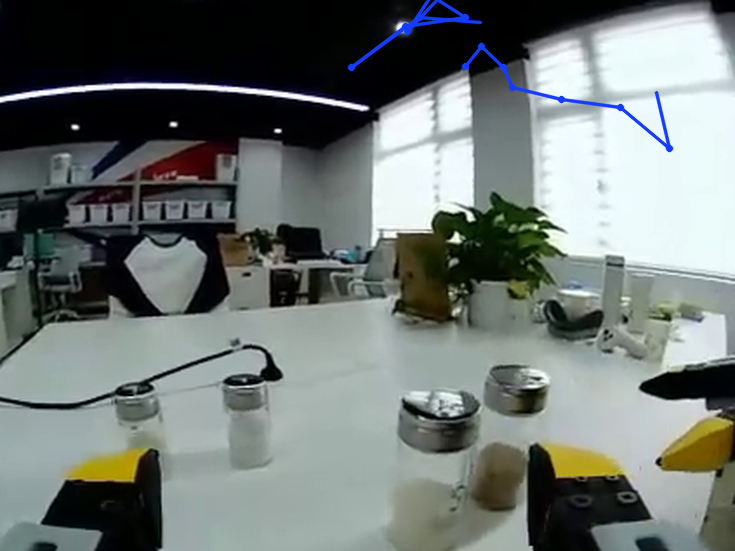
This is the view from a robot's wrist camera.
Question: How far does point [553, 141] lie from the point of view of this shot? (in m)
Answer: 2.34 meters

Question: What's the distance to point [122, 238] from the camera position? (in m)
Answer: 1.06 meters

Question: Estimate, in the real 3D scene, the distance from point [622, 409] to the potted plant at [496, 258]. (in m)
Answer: 0.55 meters

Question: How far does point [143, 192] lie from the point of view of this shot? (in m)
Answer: 4.22 meters

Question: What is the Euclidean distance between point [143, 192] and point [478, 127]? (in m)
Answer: 4.22 meters

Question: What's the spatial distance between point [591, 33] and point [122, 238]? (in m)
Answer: 3.11 meters

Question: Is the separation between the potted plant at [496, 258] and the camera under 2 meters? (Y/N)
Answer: Y

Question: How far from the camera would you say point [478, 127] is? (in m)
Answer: 2.91 meters

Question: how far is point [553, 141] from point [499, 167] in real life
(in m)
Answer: 0.54 meters

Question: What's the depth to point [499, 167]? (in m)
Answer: 2.77 meters

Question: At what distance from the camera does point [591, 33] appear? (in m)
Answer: 1.86 meters

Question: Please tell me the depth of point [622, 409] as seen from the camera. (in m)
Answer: 0.42 meters

